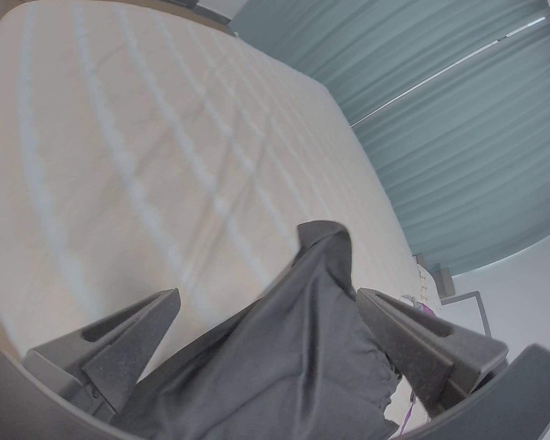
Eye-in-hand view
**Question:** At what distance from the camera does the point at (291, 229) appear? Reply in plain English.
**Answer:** 29.9 cm or so.

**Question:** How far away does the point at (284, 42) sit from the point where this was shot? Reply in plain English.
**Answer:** Roughly 130.4 cm from the viewpoint.

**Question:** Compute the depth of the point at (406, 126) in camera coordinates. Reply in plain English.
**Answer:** Close to 118.5 cm.

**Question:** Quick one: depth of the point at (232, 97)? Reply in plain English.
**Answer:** It's 29.5 cm away.

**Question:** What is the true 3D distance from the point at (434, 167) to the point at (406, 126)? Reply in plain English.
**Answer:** My estimate is 38.8 cm.

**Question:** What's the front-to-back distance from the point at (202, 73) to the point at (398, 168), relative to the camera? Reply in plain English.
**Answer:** 109.9 cm more distance.

